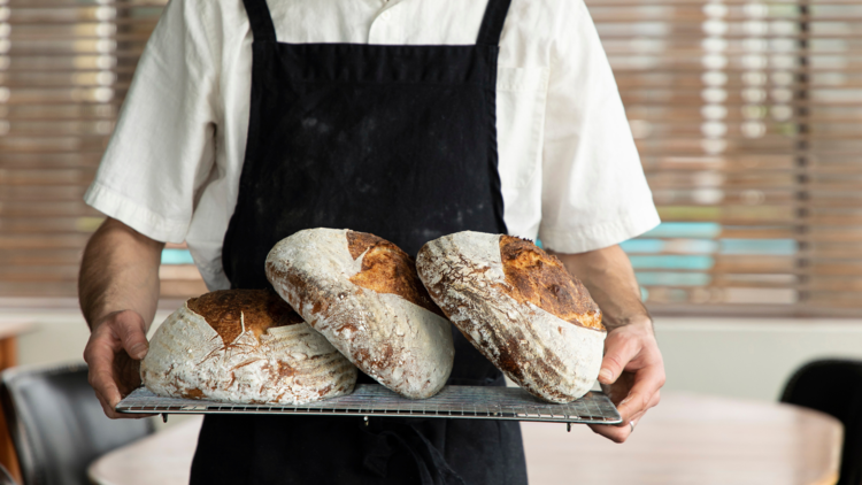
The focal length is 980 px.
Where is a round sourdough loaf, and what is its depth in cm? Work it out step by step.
Location: (244, 352)
Endpoints: (149, 343), (354, 368)
Apparent size = sqrt((354 - 149)^2 + (368 - 343)^2) = 207 px
True size ≈ 19.3 cm
Distance from the camera = focal length * true size / apparent size = 980 * 19.3 / 207 = 91.4 cm
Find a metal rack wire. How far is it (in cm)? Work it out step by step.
Location: (402, 405)
Endpoints: (120, 405), (616, 412)
Apparent size = sqrt((616 - 120)^2 + (412 - 405)^2) = 496 px
True size ≈ 44.2 cm
Distance from the camera = focal length * true size / apparent size = 980 * 44.2 / 496 = 87.3 cm
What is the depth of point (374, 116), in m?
1.076
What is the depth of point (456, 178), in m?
1.066
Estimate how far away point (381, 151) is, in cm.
107.1
